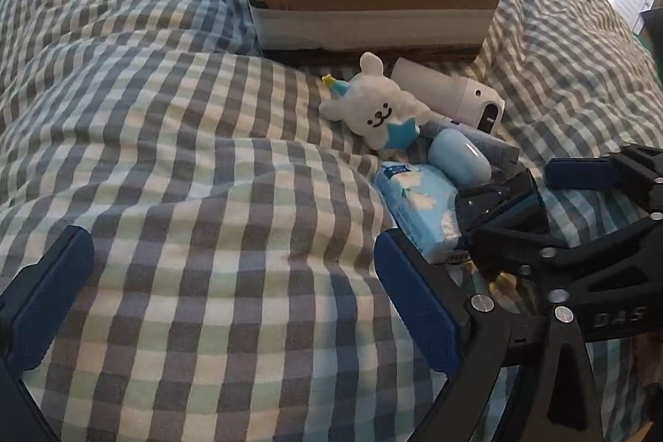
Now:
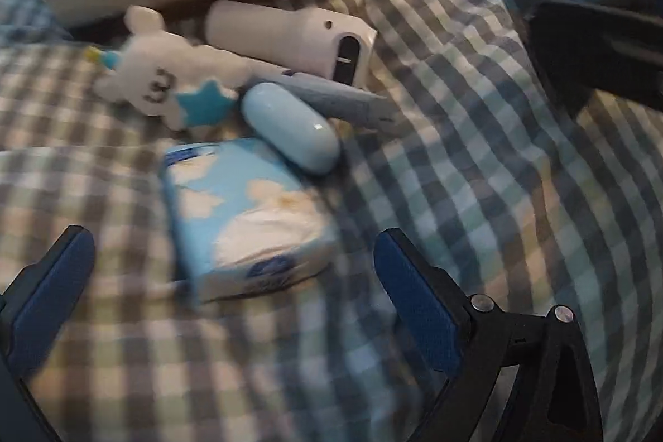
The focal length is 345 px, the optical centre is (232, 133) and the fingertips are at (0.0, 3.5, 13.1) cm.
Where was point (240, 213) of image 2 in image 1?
[448, 208]
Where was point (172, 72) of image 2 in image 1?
[391, 107]
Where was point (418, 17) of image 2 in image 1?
[527, 93]
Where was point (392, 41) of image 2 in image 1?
[508, 107]
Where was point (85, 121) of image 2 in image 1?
[318, 130]
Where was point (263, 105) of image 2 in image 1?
[451, 144]
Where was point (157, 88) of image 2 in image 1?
[378, 116]
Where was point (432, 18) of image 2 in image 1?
[535, 95]
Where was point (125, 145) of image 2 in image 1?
[349, 153]
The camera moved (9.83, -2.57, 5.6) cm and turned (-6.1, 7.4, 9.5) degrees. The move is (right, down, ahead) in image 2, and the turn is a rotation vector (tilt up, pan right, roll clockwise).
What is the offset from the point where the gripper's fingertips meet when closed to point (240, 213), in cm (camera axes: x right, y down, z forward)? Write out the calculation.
Same point in image 1: (448, 208)
Lens distortion: too large to triangulate
Estimated depth ≈ 12.0 cm
Right of the camera = (x - centre x) × depth / focal length = (240 - 232) × 12.0 / 345 = 0.3 cm
Down from the camera = (y - centre y) × depth / focal length = (213 - 133) × 12.0 / 345 = 2.8 cm
From the fingertips = (right, down, depth) - fingertips = (0.3, 2.8, 12.0) - (0.0, 3.5, 13.1) = (0.3, -0.7, -1.1) cm
Between the fingers? yes
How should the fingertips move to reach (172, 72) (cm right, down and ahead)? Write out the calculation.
Same point in image 1: (391, 107)
Lens distortion: too large to triangulate
Estimated depth ≈ 15.9 cm
Right of the camera = (x - centre x) × depth / focal length = (172 - 232) × 15.9 / 345 = -2.8 cm
Down from the camera = (y - centre y) × depth / focal length = (72 - 133) × 15.9 / 345 = -2.8 cm
From the fingertips = (right, down, depth) - fingertips = (-2.8, -2.8, 15.9) - (0.0, 3.5, 13.1) = (-2.8, -6.3, 2.8) cm
Between the fingers? no
